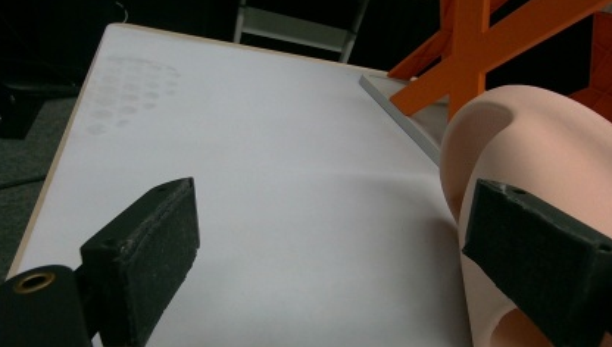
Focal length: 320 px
Please tell me the depth of pixel <262, 297> as seen from the camera. In inches, please.
5.8 inches
Using depth, how far is pixel <450, 318> from pixel <495, 258> (inches)?
4.1 inches
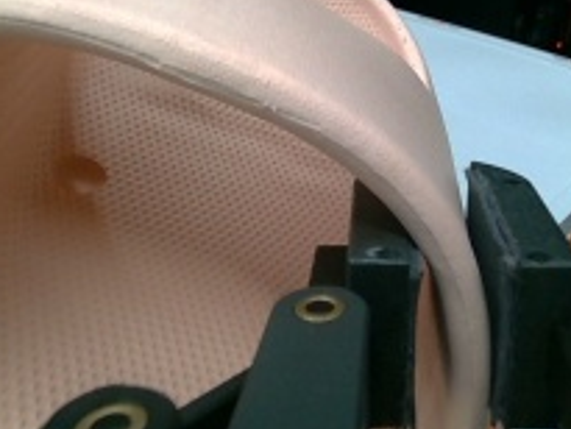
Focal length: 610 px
Please tell me the depth of pixel <447, 268> as seen from the camera. In inches, please.
3.2 inches
Using depth, how far is pixel <34, 104> from pixel <79, 307> (inches)?
2.1 inches
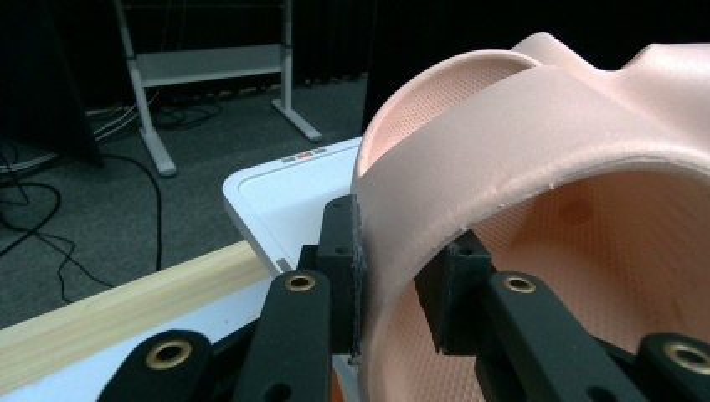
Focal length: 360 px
Please tell me the depth of pixel <491, 298> as seen from the camera. In inches, please.
2.7 inches
Using depth, how far is pixel <607, 195> from pixel <665, 322> (inches)?
1.8 inches
